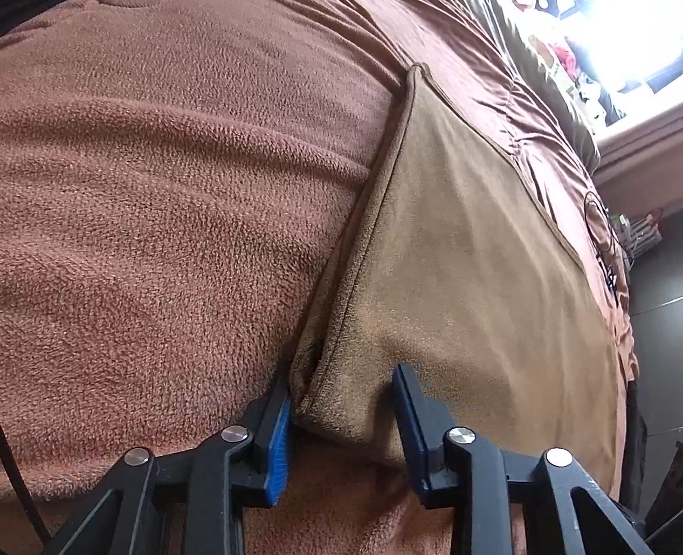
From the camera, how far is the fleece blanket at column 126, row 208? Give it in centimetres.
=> 9.3
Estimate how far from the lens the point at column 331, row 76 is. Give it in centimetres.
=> 19.1
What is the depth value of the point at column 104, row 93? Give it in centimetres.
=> 9.7
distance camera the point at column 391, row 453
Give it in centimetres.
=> 10.7
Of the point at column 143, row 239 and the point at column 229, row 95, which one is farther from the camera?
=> point at column 229, row 95
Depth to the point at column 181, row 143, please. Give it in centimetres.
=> 11.3
